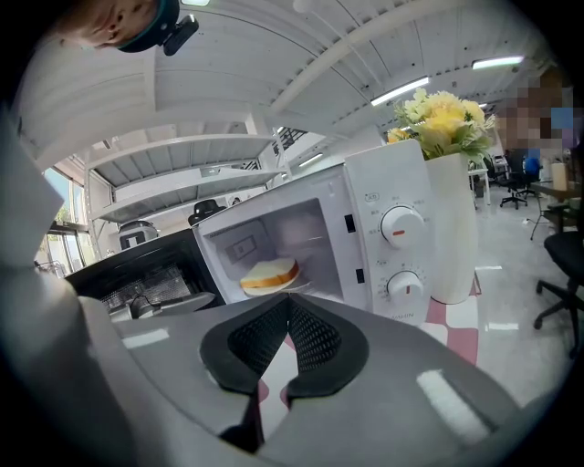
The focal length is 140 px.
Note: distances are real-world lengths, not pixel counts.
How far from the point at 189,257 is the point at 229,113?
2395 millimetres

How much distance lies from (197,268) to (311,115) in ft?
11.988

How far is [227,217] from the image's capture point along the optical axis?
243mm

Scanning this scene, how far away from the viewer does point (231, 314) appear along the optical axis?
2.60 inches

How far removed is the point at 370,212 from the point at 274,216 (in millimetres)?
409

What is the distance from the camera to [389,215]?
11.7 cm

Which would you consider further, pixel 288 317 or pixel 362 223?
pixel 362 223

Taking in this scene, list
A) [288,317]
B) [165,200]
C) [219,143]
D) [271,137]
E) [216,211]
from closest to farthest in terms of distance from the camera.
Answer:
[288,317] < [165,200] < [219,143] < [271,137] < [216,211]

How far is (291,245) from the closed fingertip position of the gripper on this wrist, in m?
0.414

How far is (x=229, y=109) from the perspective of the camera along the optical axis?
64.32 inches

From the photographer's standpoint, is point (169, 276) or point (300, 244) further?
point (300, 244)

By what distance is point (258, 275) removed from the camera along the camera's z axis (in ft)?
1.032

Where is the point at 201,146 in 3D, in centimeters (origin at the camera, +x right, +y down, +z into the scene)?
(-90.2, -80.2, 111.7)

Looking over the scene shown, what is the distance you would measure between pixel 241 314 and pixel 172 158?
171.8 centimetres

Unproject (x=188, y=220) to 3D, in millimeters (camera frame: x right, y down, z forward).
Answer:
(-1238, -77, 1430)

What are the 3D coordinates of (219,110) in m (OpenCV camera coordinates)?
(-1.083, -1.740, 1.563)

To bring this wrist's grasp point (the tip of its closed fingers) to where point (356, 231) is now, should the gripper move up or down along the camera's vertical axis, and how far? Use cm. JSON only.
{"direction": "up", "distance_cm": 4.7}

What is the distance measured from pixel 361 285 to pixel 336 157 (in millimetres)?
4976

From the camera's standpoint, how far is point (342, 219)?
16.8 cm

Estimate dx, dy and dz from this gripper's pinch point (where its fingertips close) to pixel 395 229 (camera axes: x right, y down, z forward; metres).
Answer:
(0.100, -0.051, 0.000)

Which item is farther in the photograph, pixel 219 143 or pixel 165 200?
pixel 219 143

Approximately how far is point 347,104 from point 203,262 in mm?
3852

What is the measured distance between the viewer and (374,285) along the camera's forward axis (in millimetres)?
144

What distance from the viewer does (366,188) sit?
0.123 meters

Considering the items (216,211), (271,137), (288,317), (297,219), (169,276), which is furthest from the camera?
(216,211)

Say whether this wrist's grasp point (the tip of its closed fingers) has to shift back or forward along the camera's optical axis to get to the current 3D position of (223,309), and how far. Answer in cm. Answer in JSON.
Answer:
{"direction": "back", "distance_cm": 3.7}

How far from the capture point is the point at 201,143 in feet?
3.521
